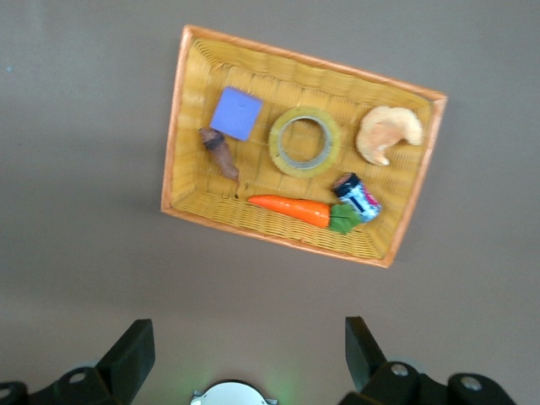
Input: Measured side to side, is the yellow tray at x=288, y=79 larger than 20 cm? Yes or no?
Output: Yes
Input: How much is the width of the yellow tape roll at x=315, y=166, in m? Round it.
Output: It's about 0.11 m across.
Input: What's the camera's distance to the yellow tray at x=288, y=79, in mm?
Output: Looks like 522 mm.
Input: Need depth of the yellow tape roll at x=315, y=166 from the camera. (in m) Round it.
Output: Approximately 0.52 m.
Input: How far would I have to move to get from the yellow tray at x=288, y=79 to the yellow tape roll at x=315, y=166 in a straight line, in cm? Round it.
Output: It's about 15 cm.
